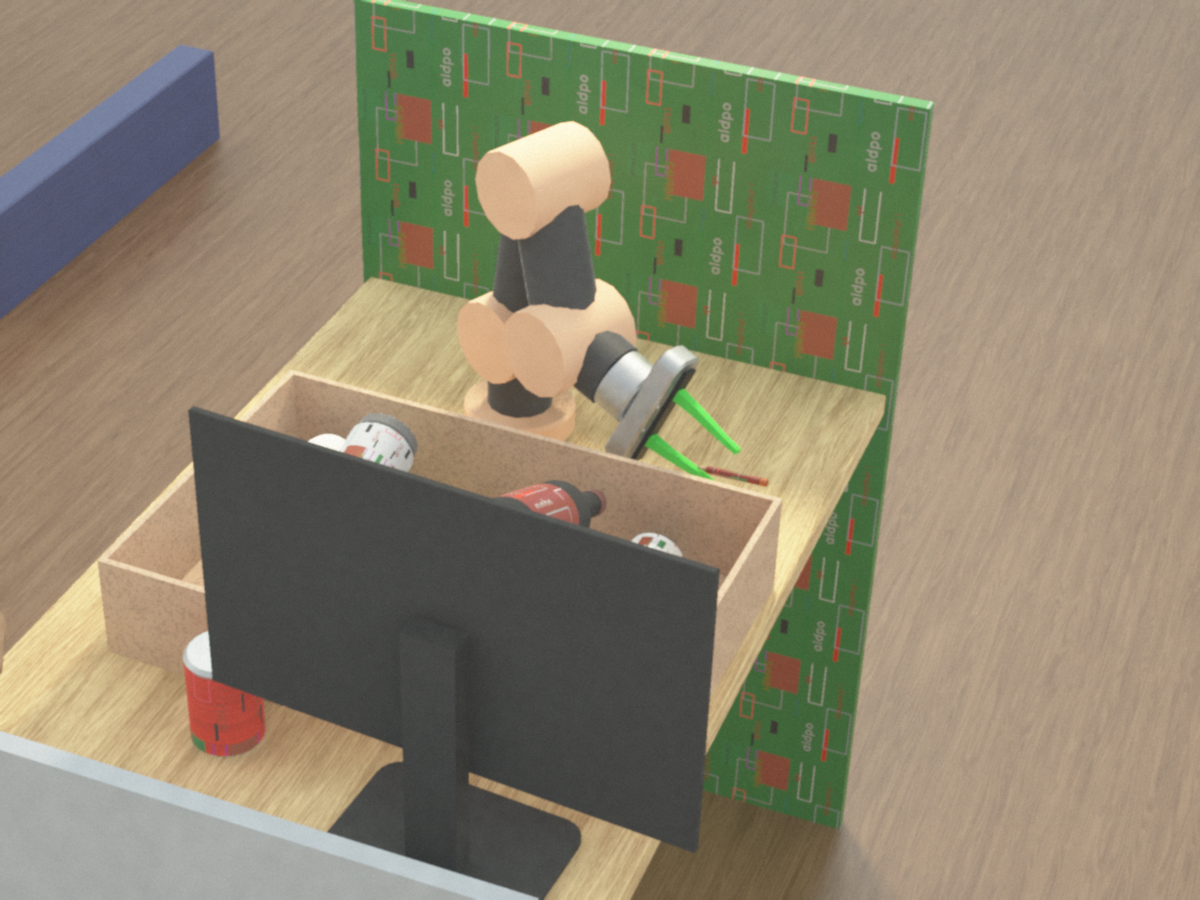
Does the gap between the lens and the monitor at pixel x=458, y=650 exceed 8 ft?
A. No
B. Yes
A.
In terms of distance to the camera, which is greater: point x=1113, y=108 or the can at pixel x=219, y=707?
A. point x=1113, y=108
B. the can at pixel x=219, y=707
A.
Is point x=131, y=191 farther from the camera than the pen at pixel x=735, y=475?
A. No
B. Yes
B.
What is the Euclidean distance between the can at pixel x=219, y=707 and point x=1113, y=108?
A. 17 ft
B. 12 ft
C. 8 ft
B.
